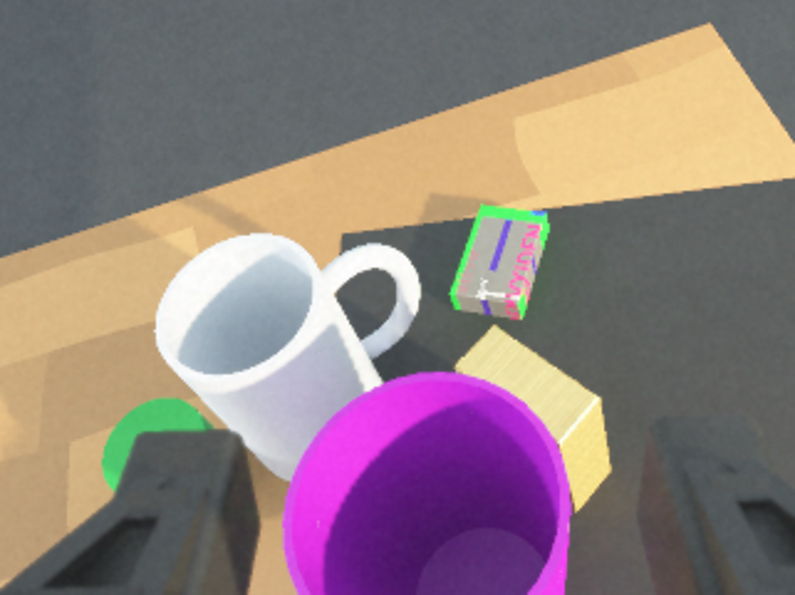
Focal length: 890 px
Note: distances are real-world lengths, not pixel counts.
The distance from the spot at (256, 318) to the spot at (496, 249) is 12.1 centimetres.
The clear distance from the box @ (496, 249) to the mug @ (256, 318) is 2.6 centimetres.
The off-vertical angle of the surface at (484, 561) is 90 deg.
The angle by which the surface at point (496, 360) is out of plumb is 90 deg.
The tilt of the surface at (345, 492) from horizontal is 83 deg.
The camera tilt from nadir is 36 deg.
